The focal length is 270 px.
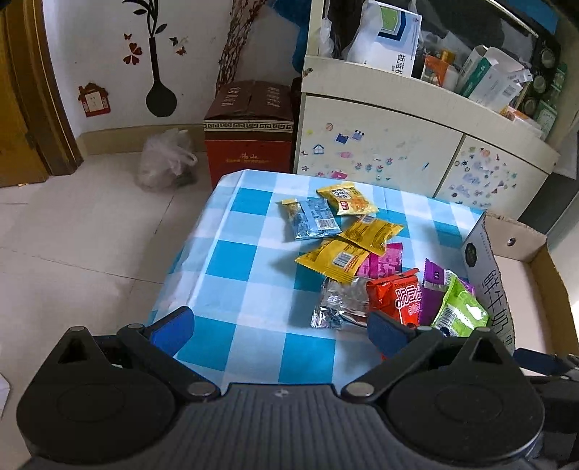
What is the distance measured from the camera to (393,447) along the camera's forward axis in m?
0.038

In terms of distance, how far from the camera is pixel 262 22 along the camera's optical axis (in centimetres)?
58.0

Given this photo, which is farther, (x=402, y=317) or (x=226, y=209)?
(x=226, y=209)

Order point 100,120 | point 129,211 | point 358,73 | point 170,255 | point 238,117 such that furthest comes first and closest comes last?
point 100,120
point 129,211
point 170,255
point 238,117
point 358,73

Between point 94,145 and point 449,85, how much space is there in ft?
4.246

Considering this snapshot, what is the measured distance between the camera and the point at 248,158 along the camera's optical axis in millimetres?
639

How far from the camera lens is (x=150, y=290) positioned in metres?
0.613

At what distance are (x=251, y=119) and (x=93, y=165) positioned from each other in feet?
2.772

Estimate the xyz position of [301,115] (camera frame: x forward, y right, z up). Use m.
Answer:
(0.374, 0.030, 0.203)

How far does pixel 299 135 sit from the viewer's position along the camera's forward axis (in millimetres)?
405

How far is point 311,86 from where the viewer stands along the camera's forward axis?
32.8 centimetres

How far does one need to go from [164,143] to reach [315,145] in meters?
0.510

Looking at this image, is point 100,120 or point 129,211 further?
point 100,120

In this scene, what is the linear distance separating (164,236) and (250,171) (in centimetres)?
39.5

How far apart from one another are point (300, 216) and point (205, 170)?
2.130ft

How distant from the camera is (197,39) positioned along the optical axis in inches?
24.77

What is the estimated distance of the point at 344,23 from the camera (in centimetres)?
29.2

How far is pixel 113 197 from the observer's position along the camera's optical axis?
809mm

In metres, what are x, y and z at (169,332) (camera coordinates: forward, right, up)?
(0.112, -0.051, -0.039)

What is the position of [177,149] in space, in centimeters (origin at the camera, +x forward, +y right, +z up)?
(70.8, -30.4, 29.0)

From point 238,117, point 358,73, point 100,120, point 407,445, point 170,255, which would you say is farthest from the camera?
point 100,120

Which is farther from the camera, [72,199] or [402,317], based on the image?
[72,199]

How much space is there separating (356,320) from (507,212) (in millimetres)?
483
